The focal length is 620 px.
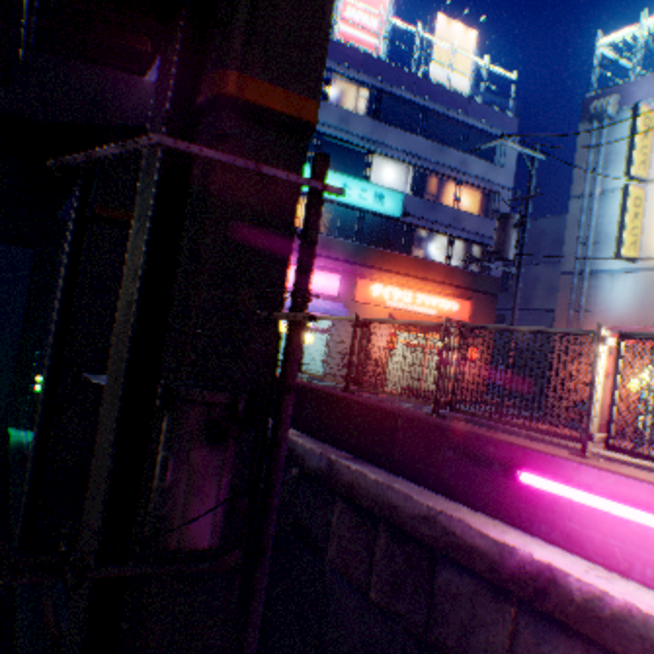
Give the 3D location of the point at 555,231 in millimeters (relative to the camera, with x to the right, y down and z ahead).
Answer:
(14350, -6029, 37329)

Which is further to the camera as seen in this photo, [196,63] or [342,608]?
[196,63]

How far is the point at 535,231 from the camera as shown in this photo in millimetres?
38899

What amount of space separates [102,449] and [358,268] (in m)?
21.4

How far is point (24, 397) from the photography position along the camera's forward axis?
182 ft

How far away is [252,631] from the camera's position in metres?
7.15

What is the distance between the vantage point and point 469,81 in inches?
1367

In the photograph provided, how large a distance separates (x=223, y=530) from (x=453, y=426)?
9.01 feet

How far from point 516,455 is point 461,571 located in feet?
4.14

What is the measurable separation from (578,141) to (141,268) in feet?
65.8

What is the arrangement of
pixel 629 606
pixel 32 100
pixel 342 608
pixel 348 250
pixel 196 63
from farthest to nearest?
pixel 348 250
pixel 32 100
pixel 196 63
pixel 342 608
pixel 629 606

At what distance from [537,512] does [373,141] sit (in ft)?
86.9

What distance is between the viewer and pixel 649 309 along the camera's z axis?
19.5 metres

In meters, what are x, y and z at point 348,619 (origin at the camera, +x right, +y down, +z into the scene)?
(0.32, 3.69, 7.97)

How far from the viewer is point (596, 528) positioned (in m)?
5.16

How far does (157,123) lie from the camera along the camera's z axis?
31.6 ft

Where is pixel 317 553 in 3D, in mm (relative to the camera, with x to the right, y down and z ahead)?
(-80, 3168, 8915)

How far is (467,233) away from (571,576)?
96.2ft

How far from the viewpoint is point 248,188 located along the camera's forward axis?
8.61 meters

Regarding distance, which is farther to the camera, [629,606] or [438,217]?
[438,217]

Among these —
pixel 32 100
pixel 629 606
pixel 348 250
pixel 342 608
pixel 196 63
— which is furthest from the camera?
pixel 348 250

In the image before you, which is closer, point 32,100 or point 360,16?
point 32,100

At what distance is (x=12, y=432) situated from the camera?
40.2 m
